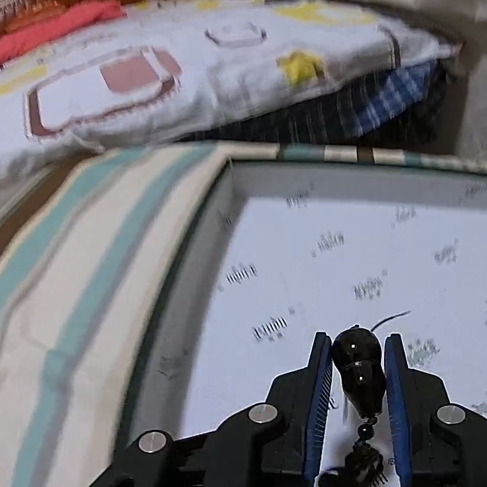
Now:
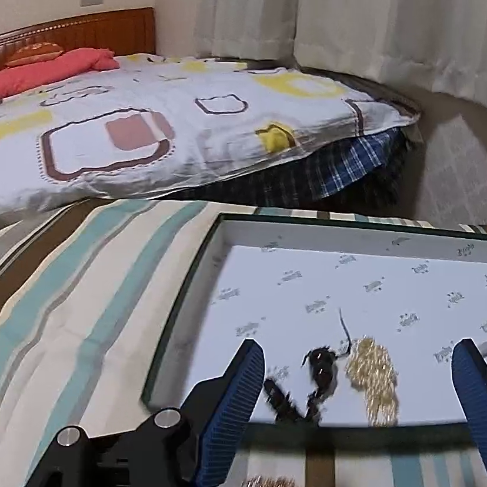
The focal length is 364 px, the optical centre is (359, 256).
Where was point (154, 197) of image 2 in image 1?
[156, 144]
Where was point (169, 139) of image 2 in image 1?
[175, 76]
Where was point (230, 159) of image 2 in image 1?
[247, 94]
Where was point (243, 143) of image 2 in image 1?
[262, 75]
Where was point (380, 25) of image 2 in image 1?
out of view
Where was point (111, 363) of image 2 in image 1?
[83, 387]
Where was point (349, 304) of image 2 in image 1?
[416, 284]
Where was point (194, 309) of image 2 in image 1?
[191, 301]
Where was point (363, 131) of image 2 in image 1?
[400, 60]
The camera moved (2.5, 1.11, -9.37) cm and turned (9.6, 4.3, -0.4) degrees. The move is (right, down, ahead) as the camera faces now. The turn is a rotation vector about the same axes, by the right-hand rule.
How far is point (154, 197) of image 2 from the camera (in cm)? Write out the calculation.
Match in image 1: (156, 144)
Lens distortion: too large to triangulate
Depth: about 51.3 cm
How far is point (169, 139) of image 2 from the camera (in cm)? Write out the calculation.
Match in image 1: (175, 76)
Lens distortion: too large to triangulate
Depth: about 56.8 cm
